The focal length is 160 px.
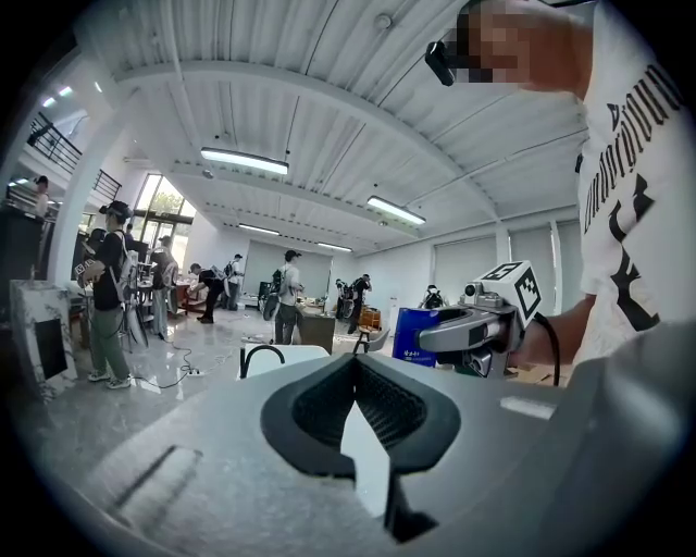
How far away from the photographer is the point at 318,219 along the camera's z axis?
4180 millimetres

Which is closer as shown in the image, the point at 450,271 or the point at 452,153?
the point at 452,153

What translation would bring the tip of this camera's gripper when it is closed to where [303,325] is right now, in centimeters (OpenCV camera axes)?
(-68.5, 65.4, 215.3)

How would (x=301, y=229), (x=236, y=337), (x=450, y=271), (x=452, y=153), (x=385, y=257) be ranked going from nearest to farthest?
1. (x=452, y=153)
2. (x=236, y=337)
3. (x=450, y=271)
4. (x=301, y=229)
5. (x=385, y=257)

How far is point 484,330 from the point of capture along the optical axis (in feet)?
0.41

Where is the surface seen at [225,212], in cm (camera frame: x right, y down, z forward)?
(-349.1, -179.2, 375.7)

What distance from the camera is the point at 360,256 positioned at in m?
5.81

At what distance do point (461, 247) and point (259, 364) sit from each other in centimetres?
424.4

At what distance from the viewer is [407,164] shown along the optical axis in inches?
74.71

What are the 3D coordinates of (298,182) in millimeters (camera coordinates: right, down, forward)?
(-930, -1683, 2607)

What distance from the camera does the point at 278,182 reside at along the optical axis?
102.11 inches

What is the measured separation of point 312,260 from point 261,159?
3302mm

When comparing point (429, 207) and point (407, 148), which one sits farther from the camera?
point (429, 207)

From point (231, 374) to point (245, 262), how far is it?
157.11 inches

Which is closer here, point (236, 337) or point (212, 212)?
point (236, 337)

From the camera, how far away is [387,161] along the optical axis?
6.274ft

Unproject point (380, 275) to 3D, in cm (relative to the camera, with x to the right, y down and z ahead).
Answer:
(96.8, -3.6, 540.2)

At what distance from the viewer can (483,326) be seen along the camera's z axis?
0.408ft

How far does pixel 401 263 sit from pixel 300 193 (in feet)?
11.11

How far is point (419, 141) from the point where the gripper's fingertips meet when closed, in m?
2.07

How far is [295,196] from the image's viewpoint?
2741 millimetres

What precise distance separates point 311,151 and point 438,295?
10.200 ft

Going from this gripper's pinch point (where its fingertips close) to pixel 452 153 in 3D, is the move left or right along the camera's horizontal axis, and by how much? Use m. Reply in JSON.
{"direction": "right", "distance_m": 1.242}

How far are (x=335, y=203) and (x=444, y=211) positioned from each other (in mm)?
2169

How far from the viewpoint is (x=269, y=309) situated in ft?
8.15

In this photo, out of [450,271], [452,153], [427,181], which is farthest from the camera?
[450,271]

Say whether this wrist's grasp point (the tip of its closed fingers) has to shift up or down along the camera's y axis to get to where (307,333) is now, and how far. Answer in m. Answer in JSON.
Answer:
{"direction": "down", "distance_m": 0.772}
